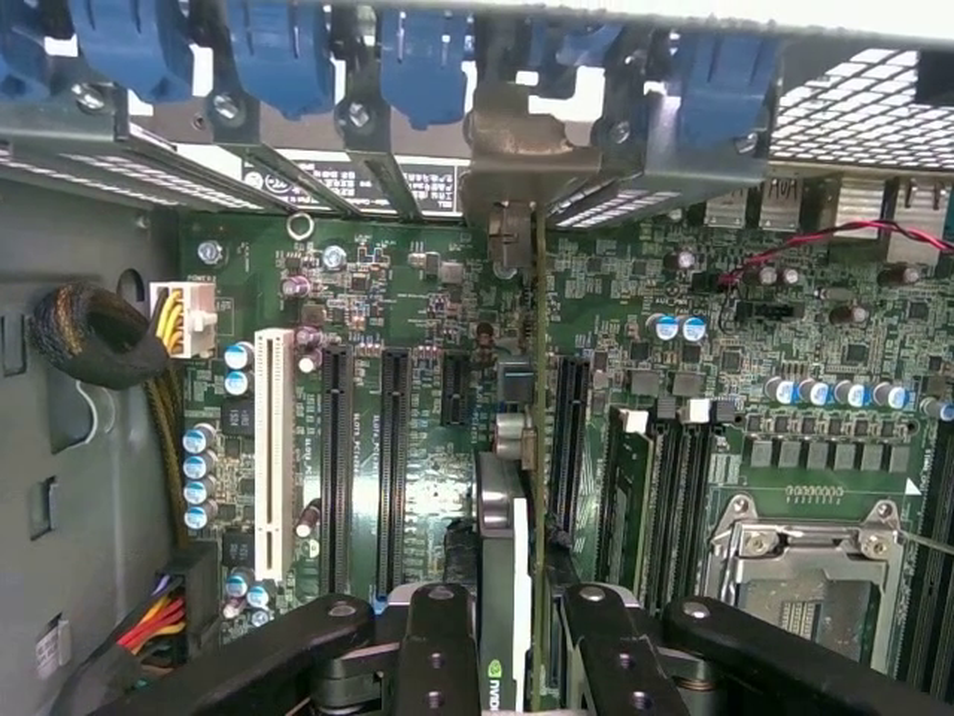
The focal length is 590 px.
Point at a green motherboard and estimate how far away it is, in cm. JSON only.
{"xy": [747, 343], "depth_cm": 20.9}
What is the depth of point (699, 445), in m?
0.209
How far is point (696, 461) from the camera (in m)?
0.211
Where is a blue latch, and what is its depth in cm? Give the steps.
Pixel: (424, 60)
Opposite edges: (382, 68), (463, 70)
Size in pixels = √((463 - 382)² + (70 - 68)²) = 81 px
Physical size ≈ 1.1 cm
Distance = focal length · physical size / size in pixels = 590 · 1.1 / 81 = 8.0 cm
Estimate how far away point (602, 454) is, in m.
0.212
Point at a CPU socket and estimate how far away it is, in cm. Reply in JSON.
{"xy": [813, 575], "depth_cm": 22.0}
